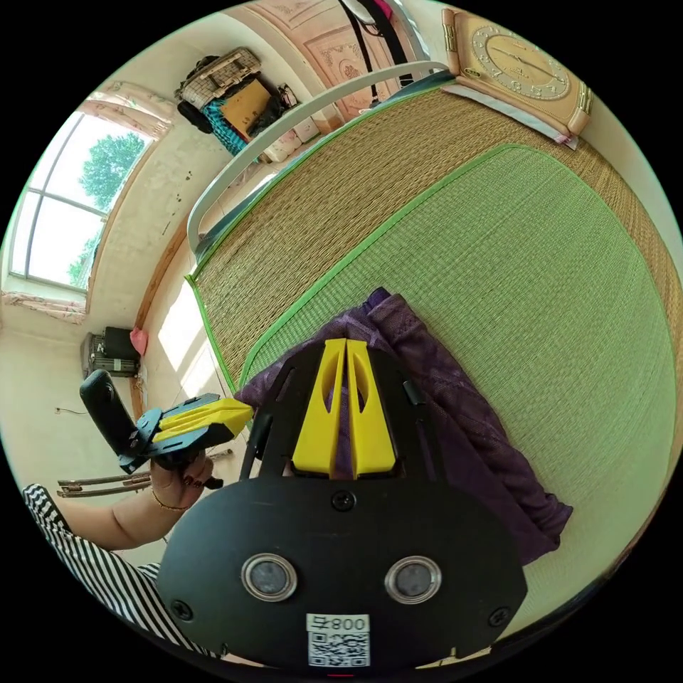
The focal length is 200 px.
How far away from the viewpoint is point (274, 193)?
246 mm

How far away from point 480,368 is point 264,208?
35.1 cm

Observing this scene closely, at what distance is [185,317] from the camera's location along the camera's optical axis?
115.6cm

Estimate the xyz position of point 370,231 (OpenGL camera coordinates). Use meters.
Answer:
(0.029, 0.126, -0.190)

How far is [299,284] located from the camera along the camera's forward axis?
0.21 metres

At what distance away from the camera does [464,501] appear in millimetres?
42

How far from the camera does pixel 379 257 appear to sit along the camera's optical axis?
182mm

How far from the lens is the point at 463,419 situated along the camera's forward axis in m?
0.13

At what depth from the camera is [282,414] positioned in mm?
74

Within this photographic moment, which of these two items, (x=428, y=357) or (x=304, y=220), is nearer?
(x=428, y=357)

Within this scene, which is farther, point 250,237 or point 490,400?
point 250,237

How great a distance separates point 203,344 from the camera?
3.324 ft

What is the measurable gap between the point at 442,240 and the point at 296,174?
25.1 cm

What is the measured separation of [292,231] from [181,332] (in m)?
1.46

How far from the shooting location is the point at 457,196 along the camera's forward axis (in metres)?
0.15

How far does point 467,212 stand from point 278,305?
23.0 centimetres

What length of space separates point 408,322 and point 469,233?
0.12 meters

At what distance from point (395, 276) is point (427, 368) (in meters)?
0.09

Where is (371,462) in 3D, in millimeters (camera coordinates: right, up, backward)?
(9, -37, -61)

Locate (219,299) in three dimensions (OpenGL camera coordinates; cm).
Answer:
(-18.5, 7.6, -25.9)

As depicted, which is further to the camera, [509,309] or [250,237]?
[250,237]
